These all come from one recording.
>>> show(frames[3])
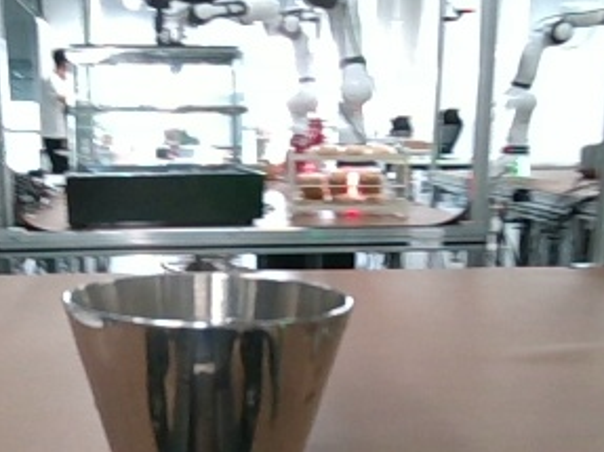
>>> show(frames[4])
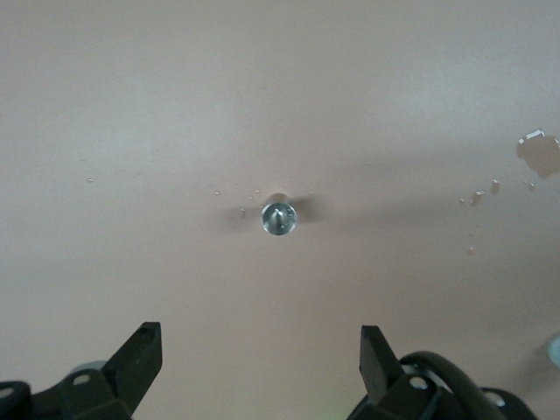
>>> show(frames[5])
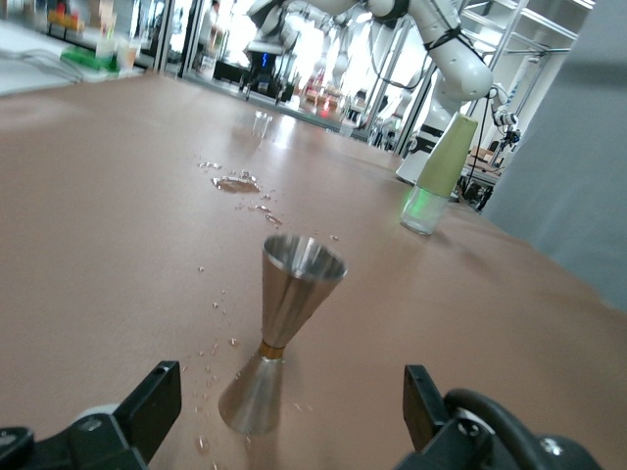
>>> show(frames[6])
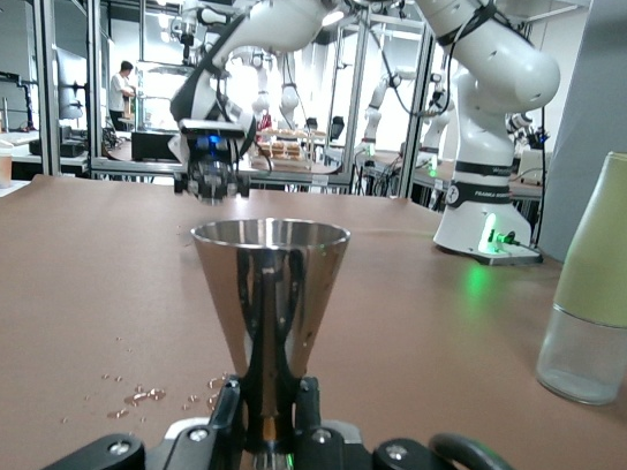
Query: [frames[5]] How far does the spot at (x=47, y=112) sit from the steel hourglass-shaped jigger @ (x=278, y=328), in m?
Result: 0.685 m
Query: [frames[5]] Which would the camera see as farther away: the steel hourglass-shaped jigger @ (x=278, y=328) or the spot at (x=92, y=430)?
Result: The steel hourglass-shaped jigger @ (x=278, y=328)
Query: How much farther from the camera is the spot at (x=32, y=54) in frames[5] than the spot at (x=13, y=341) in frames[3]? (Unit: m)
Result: 0.190 m
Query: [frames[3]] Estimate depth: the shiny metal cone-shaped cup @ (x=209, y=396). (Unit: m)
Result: 0.119 m
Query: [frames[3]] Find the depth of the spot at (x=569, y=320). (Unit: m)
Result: 1.046 m
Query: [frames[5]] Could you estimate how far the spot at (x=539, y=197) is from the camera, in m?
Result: 1.753 m
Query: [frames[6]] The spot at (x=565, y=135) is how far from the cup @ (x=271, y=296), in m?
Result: 1.911 m
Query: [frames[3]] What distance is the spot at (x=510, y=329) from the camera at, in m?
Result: 0.994 m
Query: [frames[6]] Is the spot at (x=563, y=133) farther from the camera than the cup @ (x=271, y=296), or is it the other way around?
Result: The spot at (x=563, y=133)
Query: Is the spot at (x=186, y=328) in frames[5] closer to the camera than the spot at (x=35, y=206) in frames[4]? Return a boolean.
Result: True
